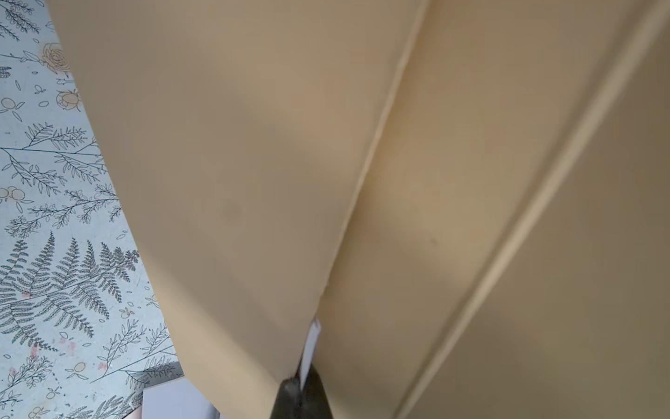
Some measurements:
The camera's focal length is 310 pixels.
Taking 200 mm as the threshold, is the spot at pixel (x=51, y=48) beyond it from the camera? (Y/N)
Y.
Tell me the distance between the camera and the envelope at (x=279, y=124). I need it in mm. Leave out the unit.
54
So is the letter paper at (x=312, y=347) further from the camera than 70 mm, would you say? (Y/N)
Y.
